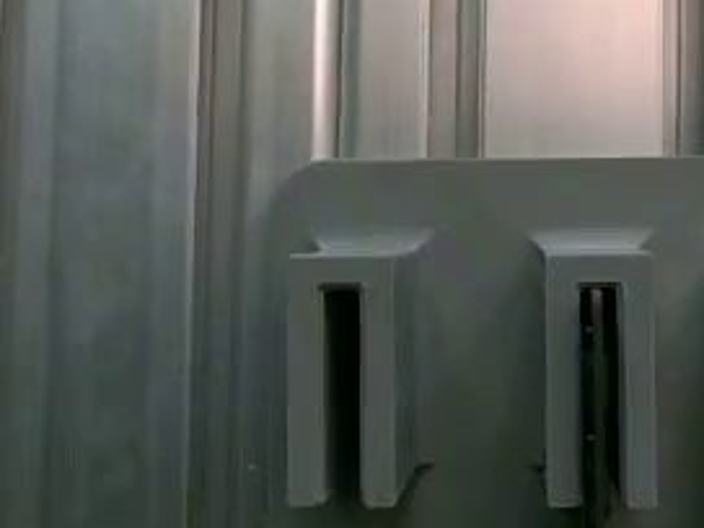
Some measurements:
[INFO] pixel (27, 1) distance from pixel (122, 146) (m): 0.030
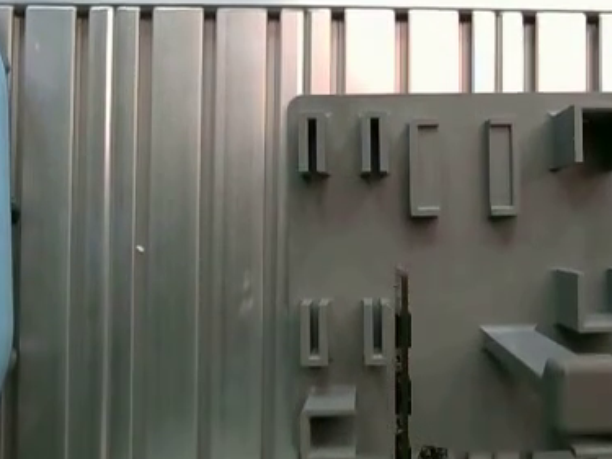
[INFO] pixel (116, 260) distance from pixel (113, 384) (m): 0.076
